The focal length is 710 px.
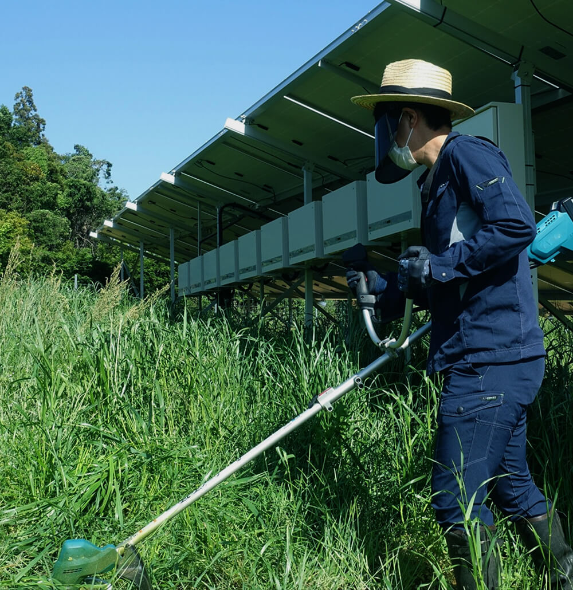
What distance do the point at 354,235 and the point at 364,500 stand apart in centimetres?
435

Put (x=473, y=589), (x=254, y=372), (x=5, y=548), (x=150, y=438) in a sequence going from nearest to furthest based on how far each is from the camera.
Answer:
1. (x=473, y=589)
2. (x=5, y=548)
3. (x=150, y=438)
4. (x=254, y=372)

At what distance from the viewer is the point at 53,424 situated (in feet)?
12.7

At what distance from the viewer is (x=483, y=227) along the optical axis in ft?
8.30

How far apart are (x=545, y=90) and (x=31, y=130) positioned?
218 ft

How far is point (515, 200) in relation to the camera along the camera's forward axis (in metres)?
2.53

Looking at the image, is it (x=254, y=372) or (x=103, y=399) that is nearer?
(x=103, y=399)

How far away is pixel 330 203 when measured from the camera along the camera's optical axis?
8.20m

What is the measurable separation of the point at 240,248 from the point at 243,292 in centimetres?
303

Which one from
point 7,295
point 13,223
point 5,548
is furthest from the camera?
point 13,223

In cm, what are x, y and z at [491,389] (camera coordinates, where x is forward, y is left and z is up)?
(257, -74, -34)

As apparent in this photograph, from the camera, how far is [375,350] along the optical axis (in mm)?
5406

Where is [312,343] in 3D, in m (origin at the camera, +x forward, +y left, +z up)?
(4.83, -0.18, -0.33)

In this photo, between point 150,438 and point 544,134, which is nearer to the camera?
point 150,438

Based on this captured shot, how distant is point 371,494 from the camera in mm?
3658

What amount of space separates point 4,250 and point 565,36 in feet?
81.4

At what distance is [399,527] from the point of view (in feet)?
11.3

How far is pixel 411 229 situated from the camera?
6570 mm

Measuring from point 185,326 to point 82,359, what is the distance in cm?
89

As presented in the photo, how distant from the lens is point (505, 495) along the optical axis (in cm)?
277

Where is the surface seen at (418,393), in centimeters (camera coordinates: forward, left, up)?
(461, -85, -64)

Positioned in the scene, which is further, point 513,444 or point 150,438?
point 150,438

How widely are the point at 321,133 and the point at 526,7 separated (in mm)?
4113
